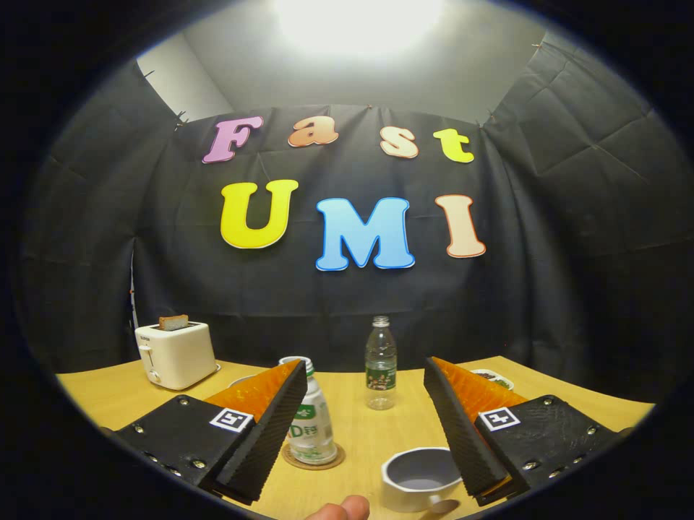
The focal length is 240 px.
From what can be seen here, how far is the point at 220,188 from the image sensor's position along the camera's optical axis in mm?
838

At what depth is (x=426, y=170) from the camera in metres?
0.923

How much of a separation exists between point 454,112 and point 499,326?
1.339 m

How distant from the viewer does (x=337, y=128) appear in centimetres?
94.7

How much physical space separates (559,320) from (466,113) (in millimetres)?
1353

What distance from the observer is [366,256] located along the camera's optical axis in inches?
32.43

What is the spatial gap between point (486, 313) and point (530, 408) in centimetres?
88.4

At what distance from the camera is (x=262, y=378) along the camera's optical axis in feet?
0.354

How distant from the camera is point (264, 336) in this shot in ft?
2.420

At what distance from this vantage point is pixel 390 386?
1.202 ft

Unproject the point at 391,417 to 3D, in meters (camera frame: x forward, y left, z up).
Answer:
(0.308, -0.067, -0.304)

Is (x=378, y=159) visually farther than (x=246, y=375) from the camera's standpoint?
Yes

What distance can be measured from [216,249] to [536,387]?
3.464 ft

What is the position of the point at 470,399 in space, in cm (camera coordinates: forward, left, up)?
(7.7, -5.3, -7.1)

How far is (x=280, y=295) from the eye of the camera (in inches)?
30.49

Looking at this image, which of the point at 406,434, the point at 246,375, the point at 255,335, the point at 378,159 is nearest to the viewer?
the point at 406,434

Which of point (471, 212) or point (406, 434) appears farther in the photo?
point (471, 212)

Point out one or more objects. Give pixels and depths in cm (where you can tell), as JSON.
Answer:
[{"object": "white juice bottle", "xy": [312, 426], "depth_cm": 19.2}, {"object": "clear plastic bottle", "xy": [380, 364]}, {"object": "round cork coaster", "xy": [316, 466]}, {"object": "small dish", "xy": [494, 378]}, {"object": "white toaster", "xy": [176, 355]}, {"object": "white cup", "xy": [420, 488]}]
